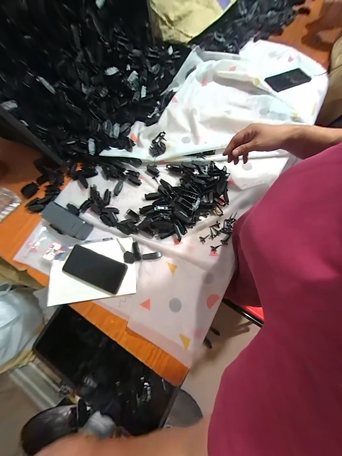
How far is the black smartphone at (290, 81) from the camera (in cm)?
53.1
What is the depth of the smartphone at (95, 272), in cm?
40.1
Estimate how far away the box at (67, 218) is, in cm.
42.7
